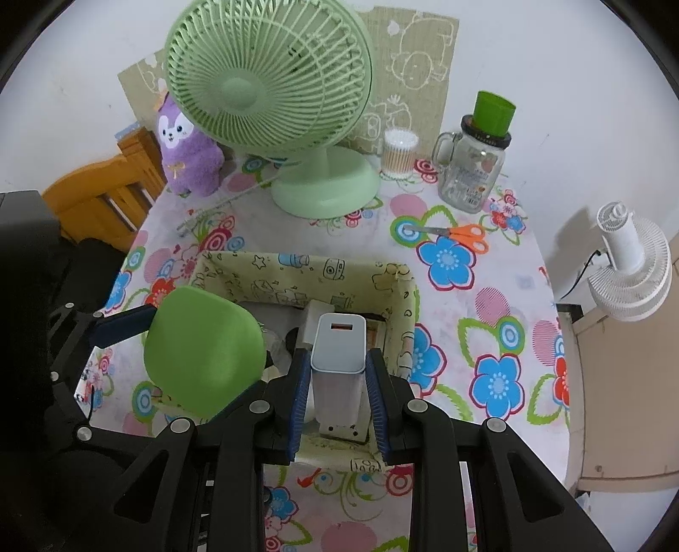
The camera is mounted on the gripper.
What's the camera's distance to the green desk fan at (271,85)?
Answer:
Estimated at 156 mm.
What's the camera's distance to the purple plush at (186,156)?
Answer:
Estimated at 340 mm.
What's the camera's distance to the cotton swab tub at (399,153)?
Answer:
Estimated at 354 mm.
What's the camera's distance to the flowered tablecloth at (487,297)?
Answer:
Estimated at 294 mm.
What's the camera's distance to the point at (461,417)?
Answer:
Estimated at 232 mm.
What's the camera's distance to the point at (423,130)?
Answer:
Estimated at 383 mm.
